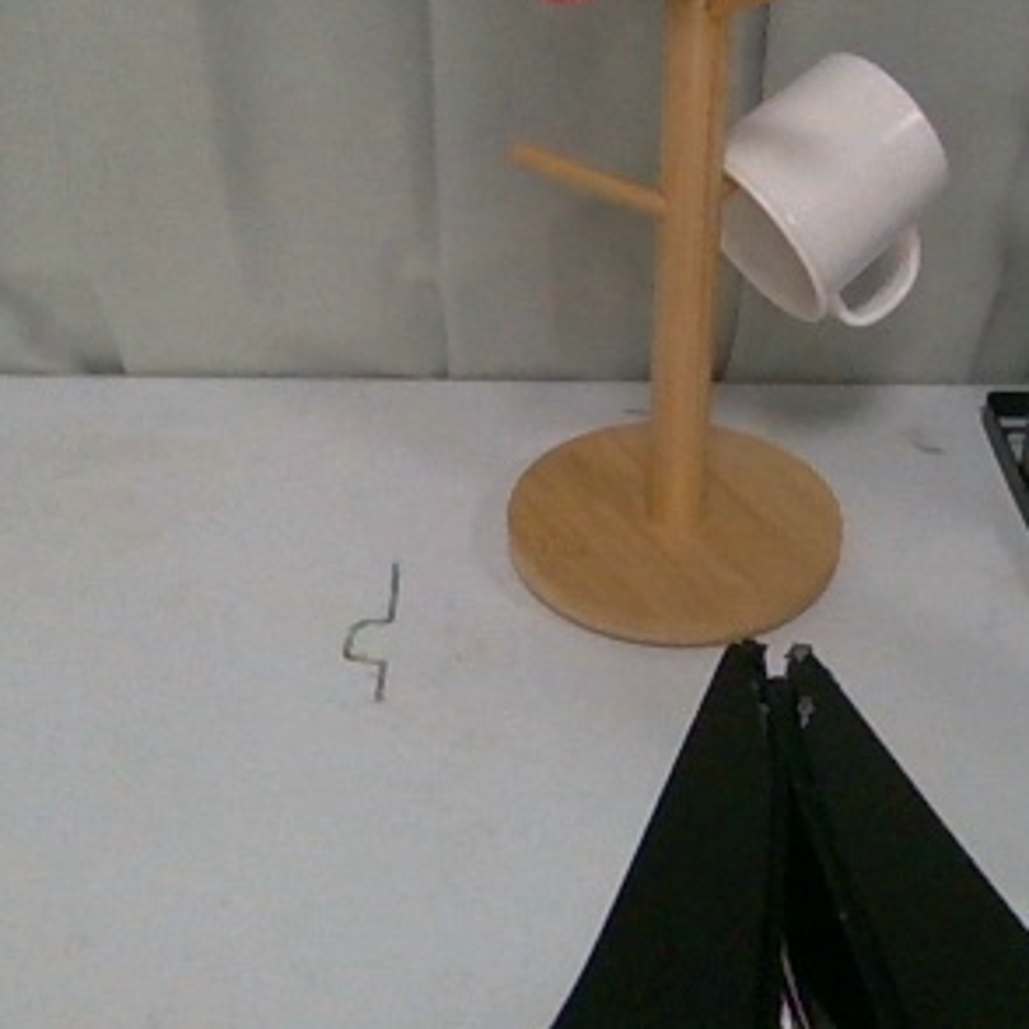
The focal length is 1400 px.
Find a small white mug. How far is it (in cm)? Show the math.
Position in the image: (838, 166)
Endpoints: (750, 281), (919, 113)
Size in pixels = √((919 - 750)² + (281 - 113)²) = 238 px
Physical size ≈ 8.4 cm
Distance from the camera = focal length · physical size / size in pixels = 1400 · 8.4 / 238 = 49.4 cm
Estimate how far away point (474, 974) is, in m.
0.375
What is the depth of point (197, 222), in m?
0.566
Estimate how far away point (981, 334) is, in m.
0.616
